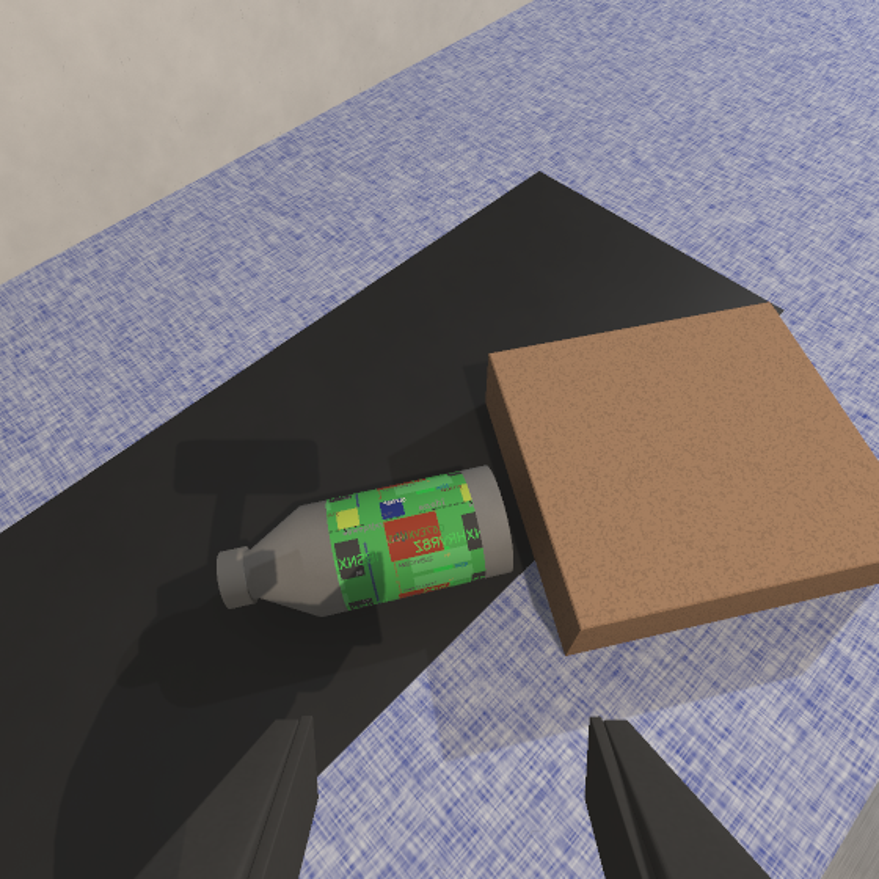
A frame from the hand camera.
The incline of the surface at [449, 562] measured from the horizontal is 58°.
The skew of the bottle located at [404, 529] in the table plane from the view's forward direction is 79°.
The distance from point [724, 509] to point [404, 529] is 16.3 cm.
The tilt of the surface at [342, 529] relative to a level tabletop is 1°.
